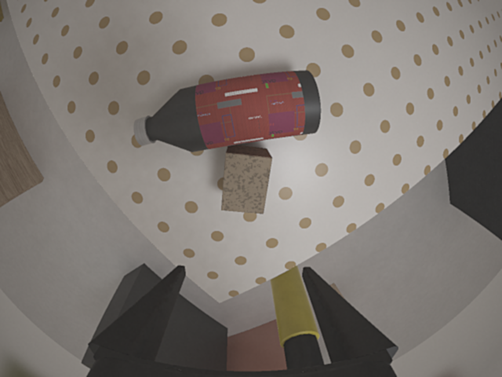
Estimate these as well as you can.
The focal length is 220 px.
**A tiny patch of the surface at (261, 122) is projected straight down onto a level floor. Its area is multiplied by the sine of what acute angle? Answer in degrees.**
68°

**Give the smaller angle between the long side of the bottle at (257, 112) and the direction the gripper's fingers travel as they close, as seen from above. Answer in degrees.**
10°

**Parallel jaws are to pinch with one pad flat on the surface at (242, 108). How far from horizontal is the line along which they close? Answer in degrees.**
87°

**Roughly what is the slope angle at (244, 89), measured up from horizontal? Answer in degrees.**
33°

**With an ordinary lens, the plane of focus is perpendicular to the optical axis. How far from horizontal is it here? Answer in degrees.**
22°

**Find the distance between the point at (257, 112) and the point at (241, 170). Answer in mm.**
60 mm

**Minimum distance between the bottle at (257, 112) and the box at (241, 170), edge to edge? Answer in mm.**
4 mm

